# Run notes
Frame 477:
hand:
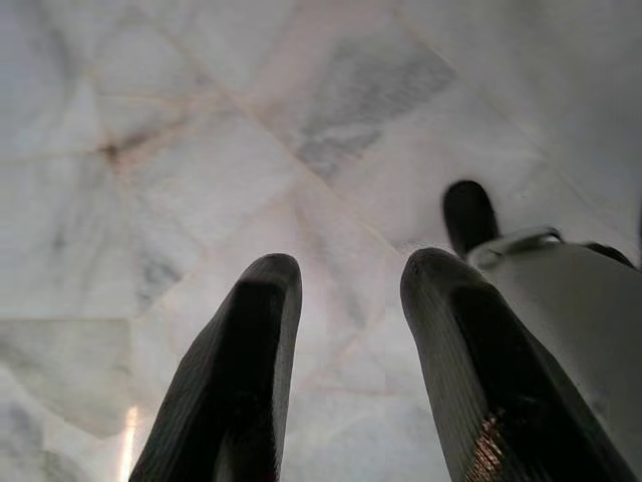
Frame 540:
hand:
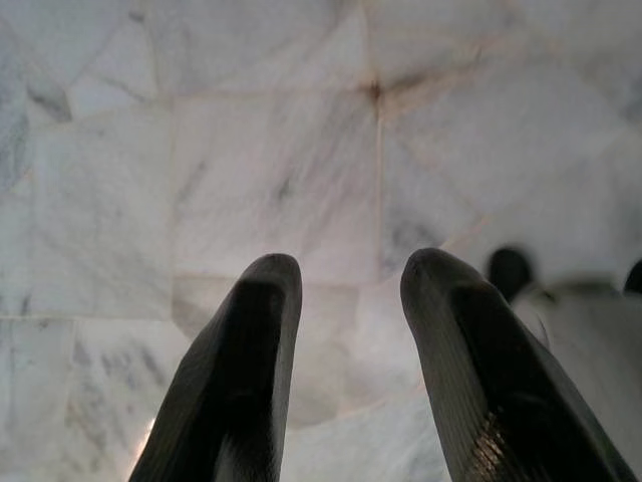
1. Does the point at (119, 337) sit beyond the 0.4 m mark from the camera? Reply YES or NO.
YES
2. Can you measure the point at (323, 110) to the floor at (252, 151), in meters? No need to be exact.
0.14 m
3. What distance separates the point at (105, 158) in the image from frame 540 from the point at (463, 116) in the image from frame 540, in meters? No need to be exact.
0.67 m
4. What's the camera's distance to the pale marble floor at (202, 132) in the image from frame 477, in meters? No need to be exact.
0.69 m
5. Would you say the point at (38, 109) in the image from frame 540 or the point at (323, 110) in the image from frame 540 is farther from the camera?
The point at (38, 109) in the image from frame 540
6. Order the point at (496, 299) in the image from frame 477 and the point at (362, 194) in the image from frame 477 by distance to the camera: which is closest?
The point at (496, 299) in the image from frame 477
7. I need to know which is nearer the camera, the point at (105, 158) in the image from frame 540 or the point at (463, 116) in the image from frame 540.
The point at (463, 116) in the image from frame 540
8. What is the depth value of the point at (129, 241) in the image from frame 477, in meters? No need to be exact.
0.77 m
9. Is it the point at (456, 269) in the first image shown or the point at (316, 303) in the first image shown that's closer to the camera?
The point at (456, 269) in the first image shown
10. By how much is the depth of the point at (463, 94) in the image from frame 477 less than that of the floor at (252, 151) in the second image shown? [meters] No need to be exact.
0.11 m
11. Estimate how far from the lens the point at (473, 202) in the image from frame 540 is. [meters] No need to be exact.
0.63 m
